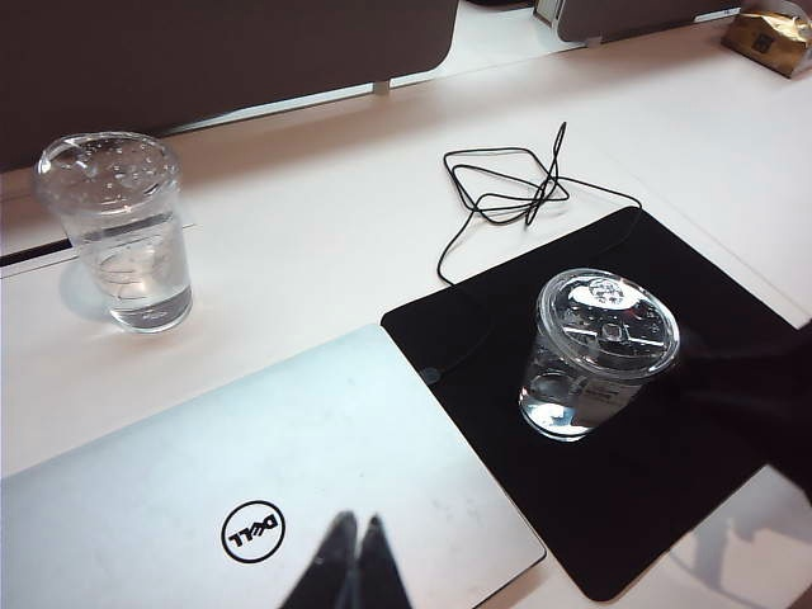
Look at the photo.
[INFO] the cup at x=595, y=352 forward offset from the jaw tips along the tool axis: 10.0 inches
[INFO] hand lateral shift for the cup at x=595, y=352: 4.9 inches right
